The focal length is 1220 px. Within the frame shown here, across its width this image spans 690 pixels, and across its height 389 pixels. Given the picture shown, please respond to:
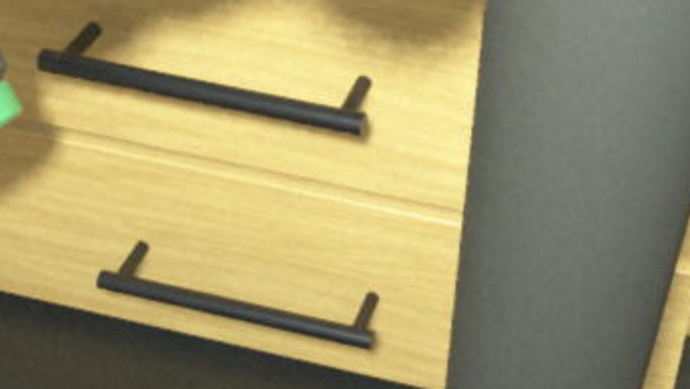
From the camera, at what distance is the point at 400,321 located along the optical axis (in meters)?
0.691

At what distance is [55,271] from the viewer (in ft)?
2.507

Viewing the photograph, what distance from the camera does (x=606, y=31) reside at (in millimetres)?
258

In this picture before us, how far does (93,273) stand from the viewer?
753 mm

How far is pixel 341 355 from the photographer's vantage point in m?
0.728

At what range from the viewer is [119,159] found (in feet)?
2.226

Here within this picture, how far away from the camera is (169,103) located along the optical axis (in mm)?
628

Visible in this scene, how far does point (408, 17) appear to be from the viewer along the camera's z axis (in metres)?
0.542

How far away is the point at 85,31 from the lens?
0.604 meters
